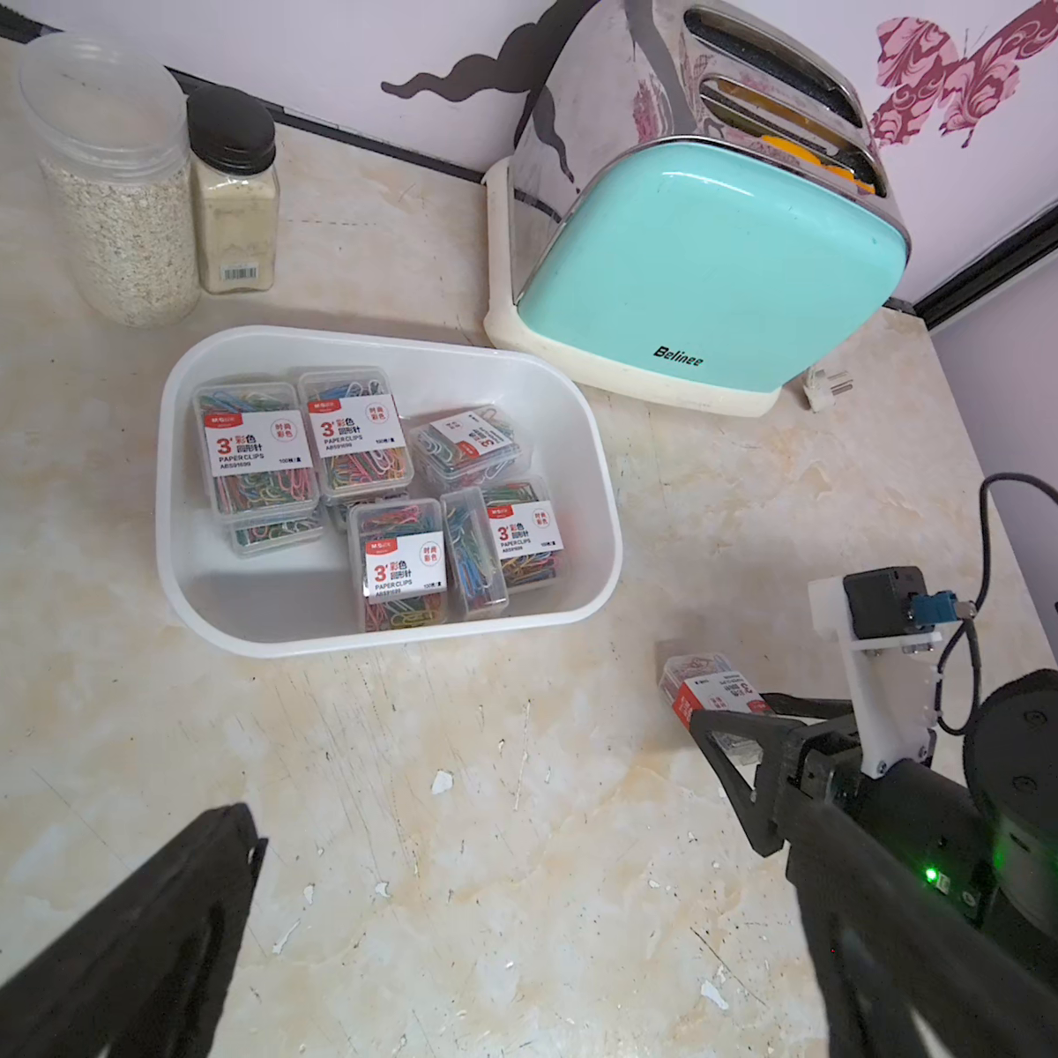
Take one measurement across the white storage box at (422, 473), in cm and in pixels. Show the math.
Actual size: about 24.6 cm
Edge pixels: (156, 504), (602, 453)
Size in pixels = sqrt((602 - 156)^2 + (504 - 453)^2) = 449 px
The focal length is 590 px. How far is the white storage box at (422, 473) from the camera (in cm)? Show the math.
Depth = focal length * actual size / size in pixels = 590 * 24.6 / 449 = 32.3 cm
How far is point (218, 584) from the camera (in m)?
0.316
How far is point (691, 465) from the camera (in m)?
0.494
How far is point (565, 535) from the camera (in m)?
0.399
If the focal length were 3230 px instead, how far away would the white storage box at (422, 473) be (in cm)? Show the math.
Depth = focal length * actual size / size in pixels = 3230 * 24.6 / 449 = 177.0 cm
